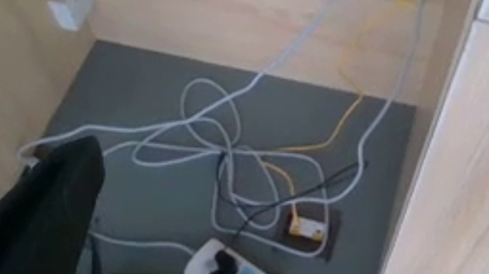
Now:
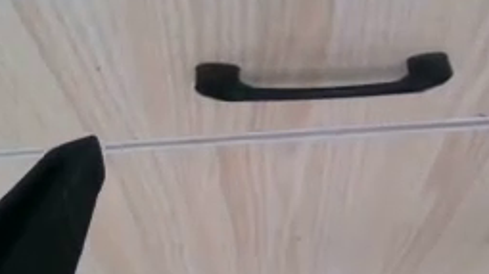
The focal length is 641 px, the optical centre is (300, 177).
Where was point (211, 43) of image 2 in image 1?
out of view
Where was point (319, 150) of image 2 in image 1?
out of view
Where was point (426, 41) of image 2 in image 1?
out of view
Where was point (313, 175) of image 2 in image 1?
out of view
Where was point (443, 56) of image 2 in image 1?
out of view
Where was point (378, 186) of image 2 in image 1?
out of view
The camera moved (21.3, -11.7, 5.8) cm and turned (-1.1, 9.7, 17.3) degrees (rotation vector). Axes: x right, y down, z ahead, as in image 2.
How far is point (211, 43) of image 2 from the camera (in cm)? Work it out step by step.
Same point in image 1: out of view, so can't triangulate
Depth ≈ 29.8 cm
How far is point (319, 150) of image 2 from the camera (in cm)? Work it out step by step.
Same point in image 1: out of view, so can't triangulate
Depth ≈ 39.9 cm
